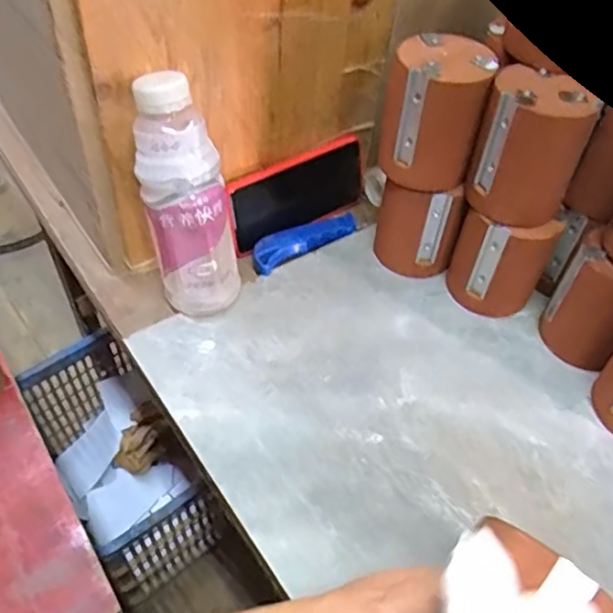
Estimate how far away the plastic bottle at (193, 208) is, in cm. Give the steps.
Endpoints: (159, 70), (206, 316)
Actual span ≈ 20.3 cm
Span in the image = √((206 − 159)² + (316 − 70)²) = 250 px
Focal length ≈ 610 px
Distance = focal length × actual span ÷ span in the image = 610 × 20.3 ÷ 250 = 49.5 cm
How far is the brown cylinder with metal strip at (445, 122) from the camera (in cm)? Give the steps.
Endpoints: (457, 35), (406, 188)
Actual span ≈ 13.4 cm
Span in the image = √((457 − 406)² + (188 − 35)²) = 161 px
Distance = focal length × actual span ÷ span in the image = 610 × 13.4 ÷ 161 = 50.8 cm
